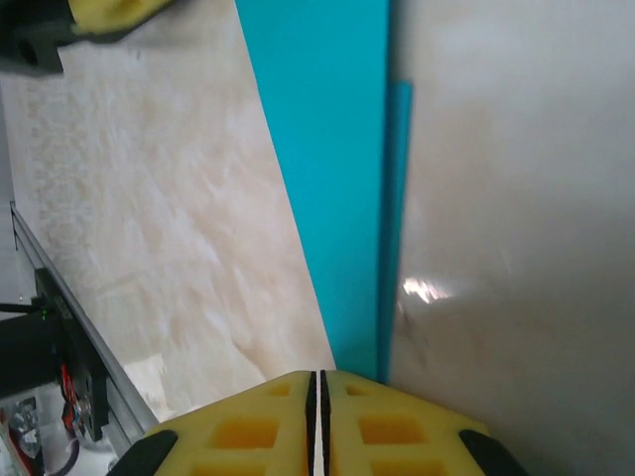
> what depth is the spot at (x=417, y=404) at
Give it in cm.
The camera is 7.2 cm from the spot at (x=417, y=404).
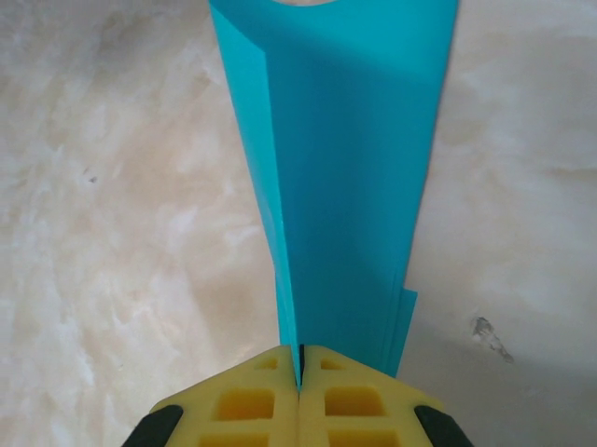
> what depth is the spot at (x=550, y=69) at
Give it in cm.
The camera is 10.0 cm from the spot at (x=550, y=69).
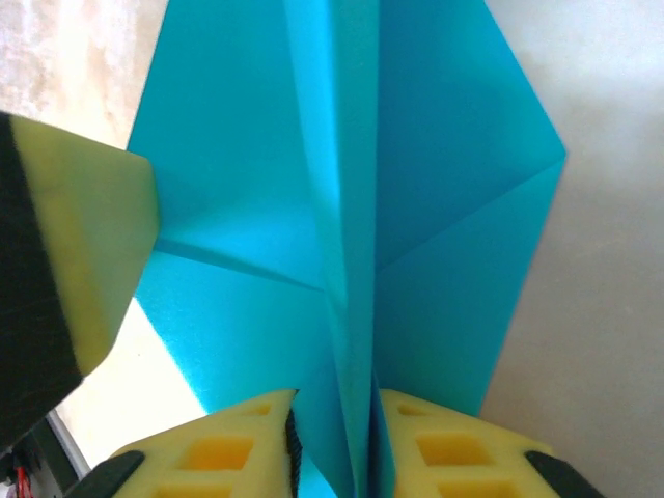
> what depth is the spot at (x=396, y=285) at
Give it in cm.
The camera is 8.4 cm from the spot at (x=396, y=285).
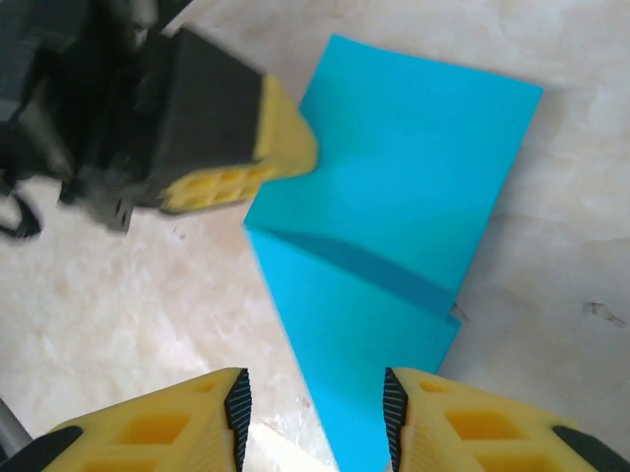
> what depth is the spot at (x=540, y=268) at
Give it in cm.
The camera is 16.3 cm from the spot at (x=540, y=268).
